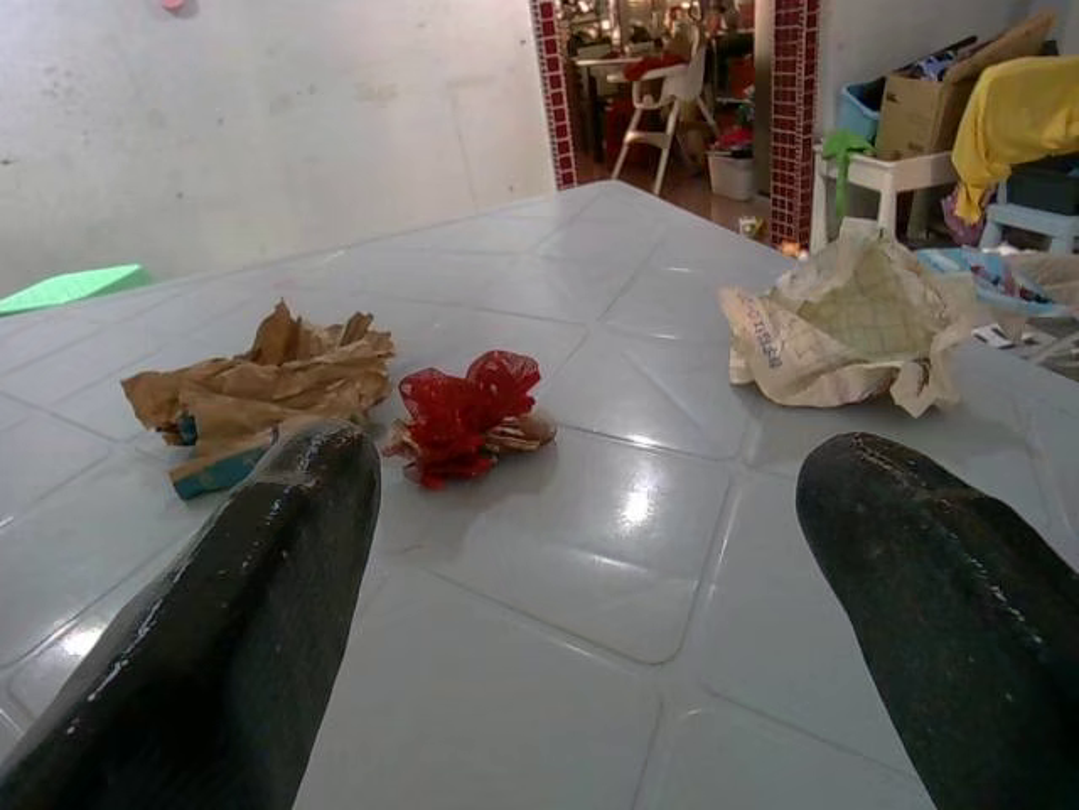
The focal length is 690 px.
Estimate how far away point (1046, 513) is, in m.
0.240
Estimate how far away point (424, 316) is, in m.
0.514
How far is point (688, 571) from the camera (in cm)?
24.1
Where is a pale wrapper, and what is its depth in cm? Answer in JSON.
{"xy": [860, 324], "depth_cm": 33.0}
